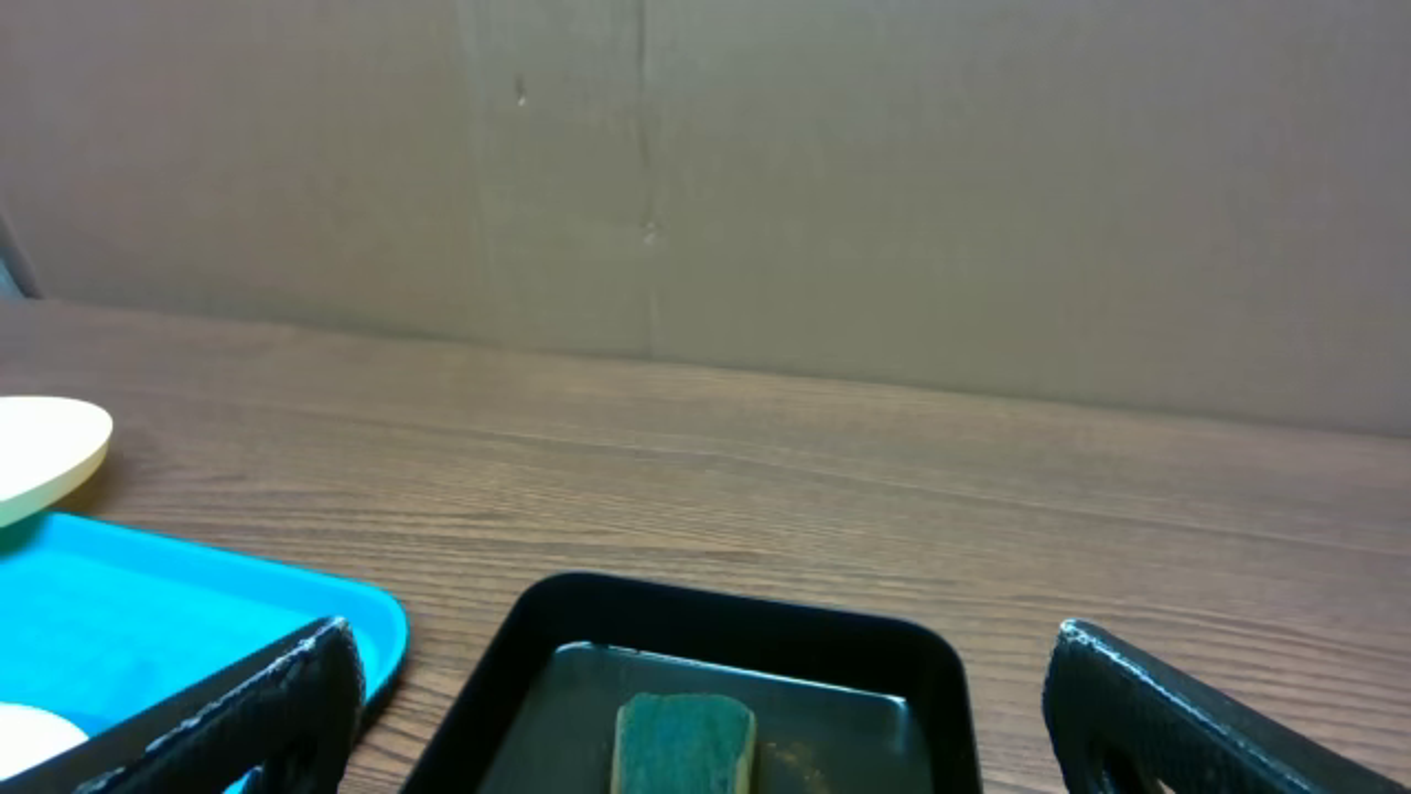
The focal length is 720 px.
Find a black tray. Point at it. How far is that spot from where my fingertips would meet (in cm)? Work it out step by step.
Where the fingertips would meet: pixel (697, 657), depth ~ 9.5 cm
Black tray: pixel (849, 680), depth ~ 31.1 cm
Forward = object depth - fingertip depth = 31.1 - 9.5 = 21.6 cm
Right of the fingertips ~ 6.6 cm
Down from the fingertips ~ 9.0 cm
Total distance = sqrt(forward**2 + right**2 + down**2) = sqrt(21.6**2 + 6.6**2 + 9.0**2) = 24.3 cm
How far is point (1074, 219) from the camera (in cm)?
52.2
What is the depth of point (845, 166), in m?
0.540
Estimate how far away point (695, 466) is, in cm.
48.9
